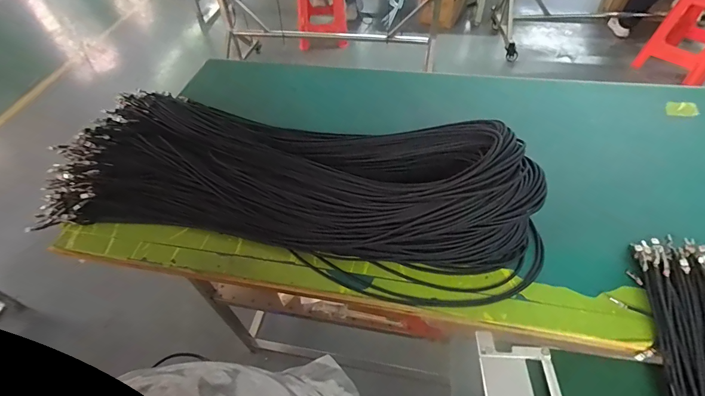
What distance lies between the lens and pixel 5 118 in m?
1.678

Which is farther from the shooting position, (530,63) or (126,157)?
(530,63)

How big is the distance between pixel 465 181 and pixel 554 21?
8.215 feet

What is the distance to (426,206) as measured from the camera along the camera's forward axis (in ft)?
1.525

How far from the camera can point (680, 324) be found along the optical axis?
441mm

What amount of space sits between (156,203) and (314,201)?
0.295 m

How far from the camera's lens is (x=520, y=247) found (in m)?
0.532

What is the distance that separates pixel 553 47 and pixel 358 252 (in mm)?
2243

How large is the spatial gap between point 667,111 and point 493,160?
0.536 metres

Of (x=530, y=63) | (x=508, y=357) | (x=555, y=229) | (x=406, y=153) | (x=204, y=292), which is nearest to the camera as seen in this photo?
(x=508, y=357)

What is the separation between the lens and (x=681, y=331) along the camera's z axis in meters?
0.437

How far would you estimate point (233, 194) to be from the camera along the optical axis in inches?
24.03

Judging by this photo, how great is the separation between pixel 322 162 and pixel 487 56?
7.691 ft

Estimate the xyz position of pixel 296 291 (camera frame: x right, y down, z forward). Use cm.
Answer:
(-8.0, 13.5, 52.2)

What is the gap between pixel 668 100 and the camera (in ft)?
2.395

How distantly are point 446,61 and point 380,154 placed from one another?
227.5 centimetres

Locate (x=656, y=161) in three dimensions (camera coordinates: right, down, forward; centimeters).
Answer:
(54.6, -6.5, 65.1)

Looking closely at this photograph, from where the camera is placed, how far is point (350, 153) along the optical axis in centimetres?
59.6

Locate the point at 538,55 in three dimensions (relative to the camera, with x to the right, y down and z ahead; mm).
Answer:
(1090, -838, 2125)

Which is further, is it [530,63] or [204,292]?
[530,63]

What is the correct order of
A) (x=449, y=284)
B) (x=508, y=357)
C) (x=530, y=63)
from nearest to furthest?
(x=508, y=357) < (x=449, y=284) < (x=530, y=63)

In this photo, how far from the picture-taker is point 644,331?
1.479ft

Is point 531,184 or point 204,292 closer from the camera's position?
point 531,184
